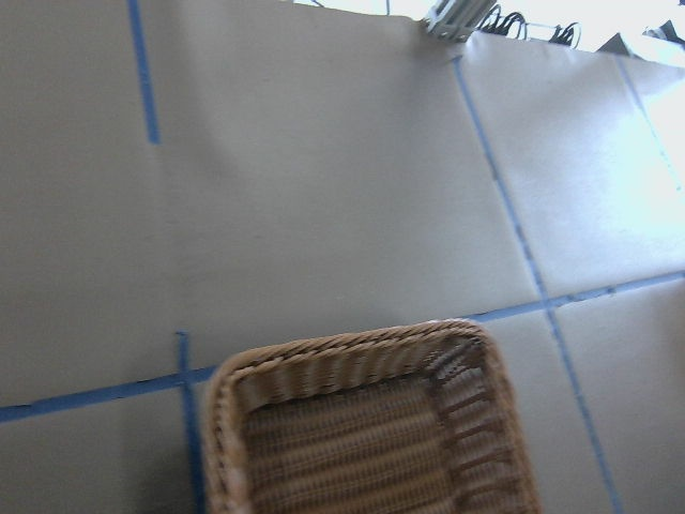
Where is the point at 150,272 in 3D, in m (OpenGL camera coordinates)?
(-0.151, -0.010, -0.391)

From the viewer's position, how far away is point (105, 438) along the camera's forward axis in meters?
0.330

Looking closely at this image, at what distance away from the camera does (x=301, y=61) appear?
1.811 ft

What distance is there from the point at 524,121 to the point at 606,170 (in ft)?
0.500

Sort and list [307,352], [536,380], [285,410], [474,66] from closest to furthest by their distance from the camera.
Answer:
[307,352]
[285,410]
[536,380]
[474,66]

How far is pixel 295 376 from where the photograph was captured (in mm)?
363

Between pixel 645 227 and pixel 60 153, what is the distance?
738mm

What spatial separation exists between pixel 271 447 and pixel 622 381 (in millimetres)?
428

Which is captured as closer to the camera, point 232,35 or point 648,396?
point 232,35

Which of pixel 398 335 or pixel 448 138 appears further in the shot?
pixel 448 138

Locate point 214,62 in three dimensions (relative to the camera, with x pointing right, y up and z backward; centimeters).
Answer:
(-12.9, 19.8, -49.9)

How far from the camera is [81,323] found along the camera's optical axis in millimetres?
355

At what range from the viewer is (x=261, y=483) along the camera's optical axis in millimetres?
355

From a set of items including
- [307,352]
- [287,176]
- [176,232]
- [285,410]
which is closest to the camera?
[307,352]

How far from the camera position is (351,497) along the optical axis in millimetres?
382

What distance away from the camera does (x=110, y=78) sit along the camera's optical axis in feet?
1.452

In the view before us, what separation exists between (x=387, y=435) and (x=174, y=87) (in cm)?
36.9

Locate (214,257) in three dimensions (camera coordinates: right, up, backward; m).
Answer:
(-0.108, 0.002, -0.420)

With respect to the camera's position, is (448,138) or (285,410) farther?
(448,138)

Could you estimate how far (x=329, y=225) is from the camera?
0.483 metres

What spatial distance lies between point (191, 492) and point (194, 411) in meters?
0.053

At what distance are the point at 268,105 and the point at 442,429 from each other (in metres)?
0.354

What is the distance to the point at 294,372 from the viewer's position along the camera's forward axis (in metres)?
0.357
